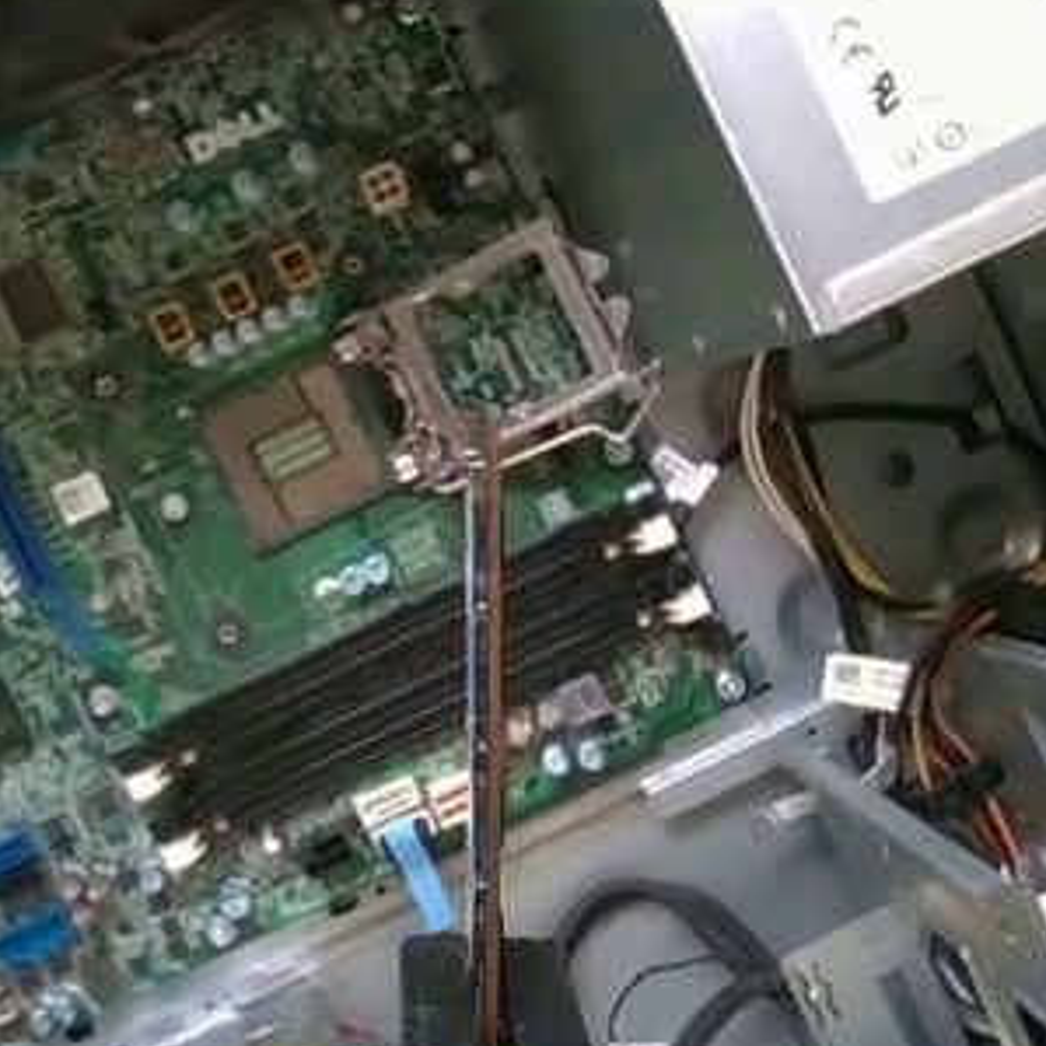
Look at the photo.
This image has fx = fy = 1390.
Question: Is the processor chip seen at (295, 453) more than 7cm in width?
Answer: no

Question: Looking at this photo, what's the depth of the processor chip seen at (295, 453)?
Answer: Its depth is about 37.7cm.

